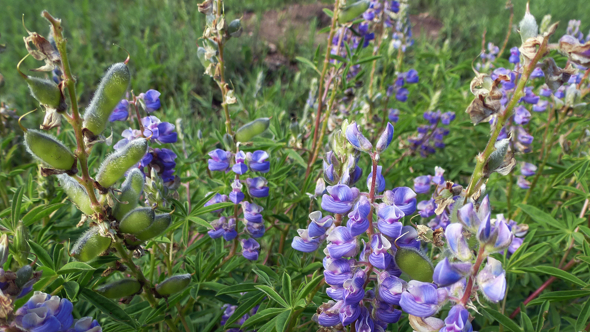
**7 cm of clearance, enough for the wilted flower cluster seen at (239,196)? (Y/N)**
Y.

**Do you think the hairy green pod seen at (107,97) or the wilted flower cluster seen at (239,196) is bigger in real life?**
wilted flower cluster

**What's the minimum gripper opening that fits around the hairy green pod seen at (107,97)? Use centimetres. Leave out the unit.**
1.1

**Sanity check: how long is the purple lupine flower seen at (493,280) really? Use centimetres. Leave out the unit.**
1.6

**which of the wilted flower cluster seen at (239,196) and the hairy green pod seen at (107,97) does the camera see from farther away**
wilted flower cluster

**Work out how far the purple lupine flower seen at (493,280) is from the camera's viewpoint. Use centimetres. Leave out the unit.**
18.2

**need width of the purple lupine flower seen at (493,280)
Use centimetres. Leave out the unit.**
1.0

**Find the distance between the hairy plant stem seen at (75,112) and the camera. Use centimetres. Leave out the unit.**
20.9

